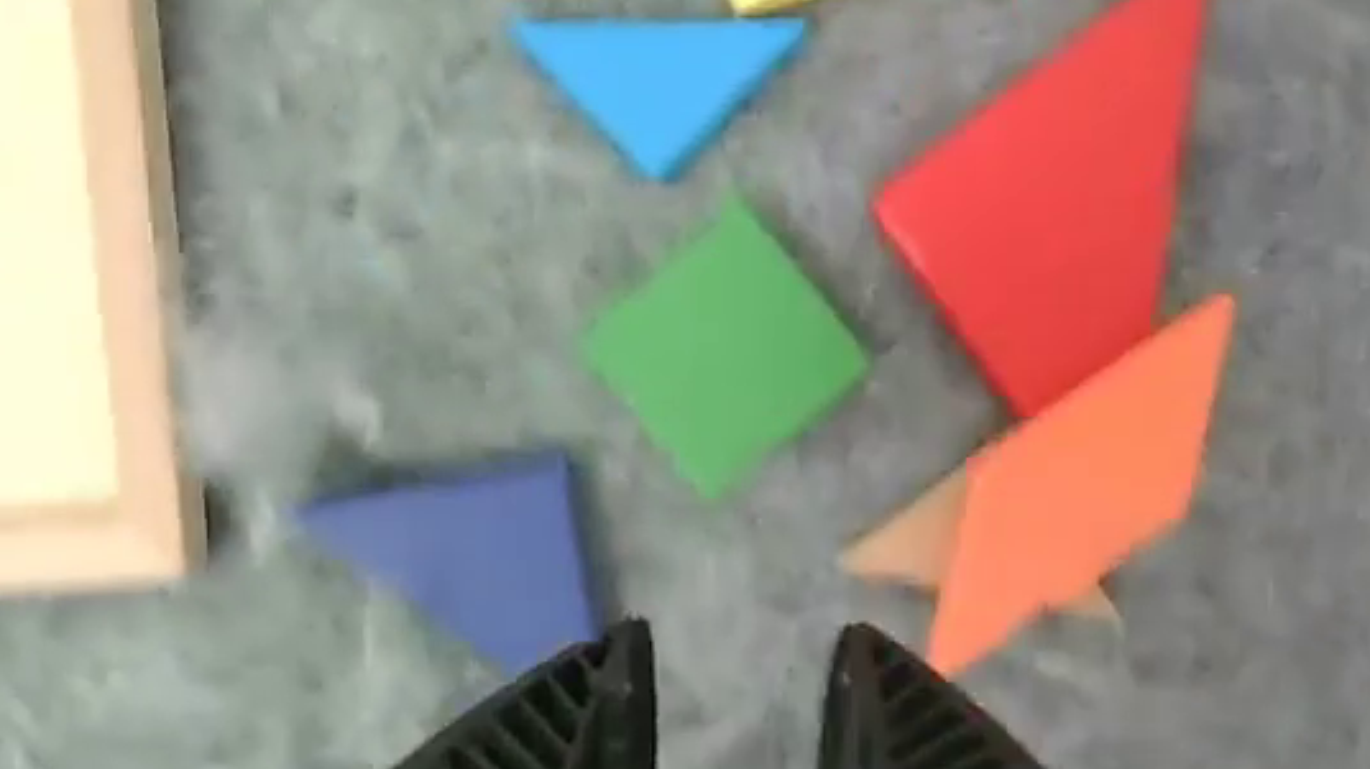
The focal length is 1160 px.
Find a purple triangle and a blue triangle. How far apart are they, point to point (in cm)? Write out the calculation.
Purple triangle: at (479, 542), depth ≈ 19.6 cm
Blue triangle: at (660, 75), depth ≈ 18.5 cm
Offset across the image ≈ 8.1 cm
Depth offset = 19.6 - 18.5 = 1.1 cm
Distance = √(offset across the image² + depth offset²) = √(8.1² + 1.1²) = 8.2 cm
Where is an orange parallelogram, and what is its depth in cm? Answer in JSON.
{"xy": [1079, 479], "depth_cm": 18.6}
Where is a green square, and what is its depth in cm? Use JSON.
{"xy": [722, 343], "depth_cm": 18.9}
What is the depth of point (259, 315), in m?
0.197
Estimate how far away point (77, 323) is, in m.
0.195
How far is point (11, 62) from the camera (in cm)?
18.9
